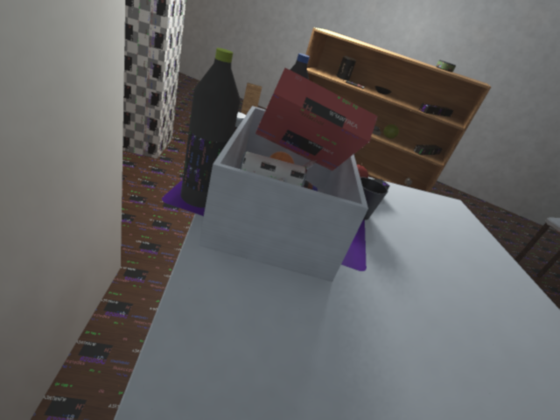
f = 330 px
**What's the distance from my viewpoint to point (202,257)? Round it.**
59 cm.

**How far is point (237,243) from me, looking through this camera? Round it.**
60 cm.

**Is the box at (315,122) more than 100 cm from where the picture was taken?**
No.

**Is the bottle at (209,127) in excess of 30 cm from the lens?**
Yes.

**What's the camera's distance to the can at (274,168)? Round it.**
66 cm.

